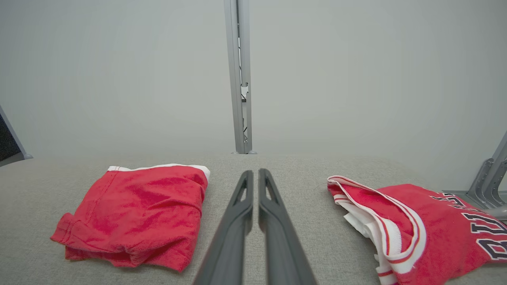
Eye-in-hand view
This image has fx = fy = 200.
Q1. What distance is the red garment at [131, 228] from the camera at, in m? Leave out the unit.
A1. 0.214

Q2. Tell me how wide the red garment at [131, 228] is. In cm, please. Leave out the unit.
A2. 16.2

